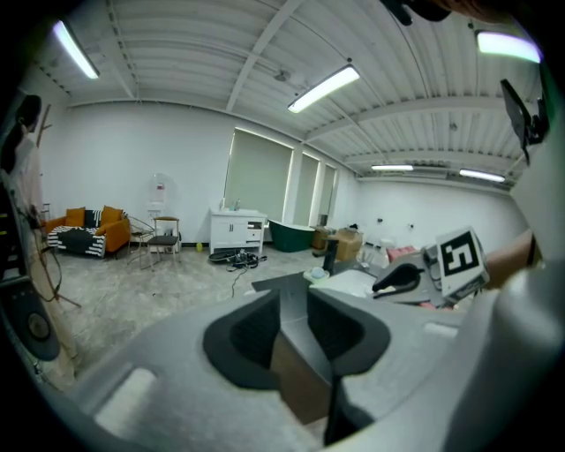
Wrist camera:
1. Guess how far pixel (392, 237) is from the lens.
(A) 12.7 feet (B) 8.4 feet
(A)
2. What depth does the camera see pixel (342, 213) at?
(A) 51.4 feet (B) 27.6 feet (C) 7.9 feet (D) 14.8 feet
(D)
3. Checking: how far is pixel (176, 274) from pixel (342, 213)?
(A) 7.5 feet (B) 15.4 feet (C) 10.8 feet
(B)
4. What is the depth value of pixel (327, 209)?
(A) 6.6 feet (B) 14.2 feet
(B)
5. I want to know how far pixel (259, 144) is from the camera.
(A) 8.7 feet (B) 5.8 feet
(A)
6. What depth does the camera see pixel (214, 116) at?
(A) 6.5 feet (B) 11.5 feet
(A)
